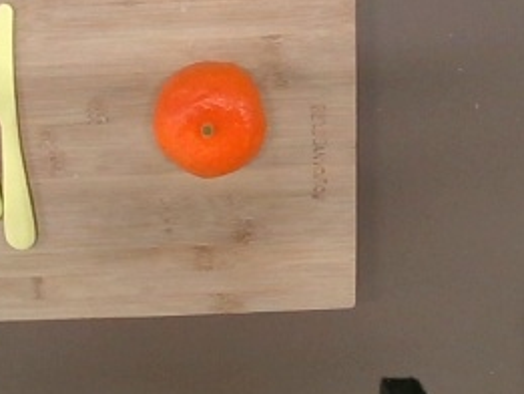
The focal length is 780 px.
Operator: Which side edge of the image is the cutting board @ (143, 238) close to, right or left?
[A] right
[B] left
Robot: [B]
Operator: Drag the cutting board @ (143, 238) horizontally toward the nearest side edge of the frame. Which of its sides is at the front, left or right?
[A] left
[B] right
Robot: [A]
